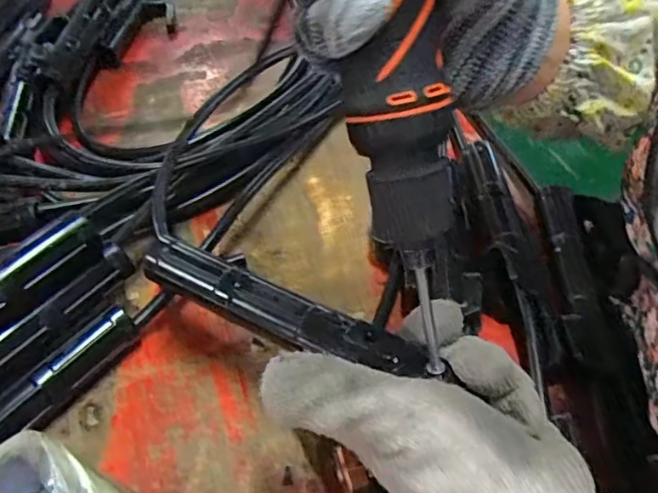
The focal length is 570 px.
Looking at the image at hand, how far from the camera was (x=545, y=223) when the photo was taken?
1.315ft

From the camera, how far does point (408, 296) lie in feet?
1.226

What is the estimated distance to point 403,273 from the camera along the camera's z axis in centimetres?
38.7

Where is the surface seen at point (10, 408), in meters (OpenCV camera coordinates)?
(-0.171, 0.087, 0.308)

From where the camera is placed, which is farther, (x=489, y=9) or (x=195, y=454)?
(x=195, y=454)

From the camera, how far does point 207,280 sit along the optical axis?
0.305m

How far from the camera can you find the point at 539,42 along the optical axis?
229 millimetres

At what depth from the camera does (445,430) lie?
0.215 metres

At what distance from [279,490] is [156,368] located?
0.358 feet

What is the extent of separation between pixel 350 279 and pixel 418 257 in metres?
0.049

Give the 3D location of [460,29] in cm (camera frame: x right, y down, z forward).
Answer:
(4.9, -8.0, 21.2)

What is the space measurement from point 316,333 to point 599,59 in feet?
0.581

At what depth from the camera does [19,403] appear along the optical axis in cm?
31.0

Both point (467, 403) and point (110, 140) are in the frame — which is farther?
point (110, 140)

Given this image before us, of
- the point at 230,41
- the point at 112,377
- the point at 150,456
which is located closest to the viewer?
the point at 150,456

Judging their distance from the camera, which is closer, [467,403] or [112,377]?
[467,403]

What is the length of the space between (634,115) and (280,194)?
0.884 ft

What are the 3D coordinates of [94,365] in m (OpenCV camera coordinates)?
(-0.140, 0.071, 0.343)

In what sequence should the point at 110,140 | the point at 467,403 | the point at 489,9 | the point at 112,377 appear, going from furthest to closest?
the point at 110,140 → the point at 112,377 → the point at 467,403 → the point at 489,9

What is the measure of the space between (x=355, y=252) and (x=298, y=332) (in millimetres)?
143

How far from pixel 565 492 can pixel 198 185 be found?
0.318 meters

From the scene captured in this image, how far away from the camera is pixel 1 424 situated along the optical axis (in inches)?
12.06

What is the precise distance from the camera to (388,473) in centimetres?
22.8
